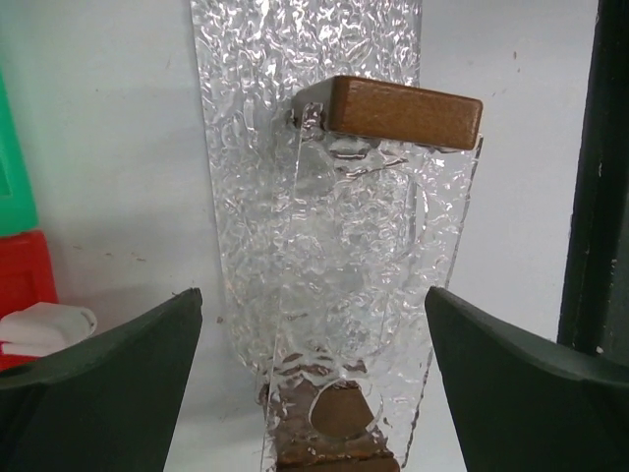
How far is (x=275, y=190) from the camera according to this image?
0.700ft

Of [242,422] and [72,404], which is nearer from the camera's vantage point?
[72,404]

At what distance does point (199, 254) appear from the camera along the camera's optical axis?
0.703 ft

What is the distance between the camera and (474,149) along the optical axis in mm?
150

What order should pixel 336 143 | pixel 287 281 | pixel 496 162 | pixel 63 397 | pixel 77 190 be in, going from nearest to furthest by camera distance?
pixel 63 397, pixel 336 143, pixel 287 281, pixel 77 190, pixel 496 162

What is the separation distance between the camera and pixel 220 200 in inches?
8.20

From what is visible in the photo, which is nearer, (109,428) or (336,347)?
(109,428)

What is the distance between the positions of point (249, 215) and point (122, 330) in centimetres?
12.1

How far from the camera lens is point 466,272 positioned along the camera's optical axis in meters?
0.260

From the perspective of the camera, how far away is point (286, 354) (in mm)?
167

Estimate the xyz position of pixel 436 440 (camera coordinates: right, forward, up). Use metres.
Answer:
(0.093, 0.297, -0.157)

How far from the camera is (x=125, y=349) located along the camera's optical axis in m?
0.090

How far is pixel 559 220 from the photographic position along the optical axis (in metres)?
0.267

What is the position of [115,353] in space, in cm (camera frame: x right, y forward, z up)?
(-4.6, 8.6, -2.6)

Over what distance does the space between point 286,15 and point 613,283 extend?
0.993 feet

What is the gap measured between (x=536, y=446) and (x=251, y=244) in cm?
17.1

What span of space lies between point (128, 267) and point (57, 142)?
71mm
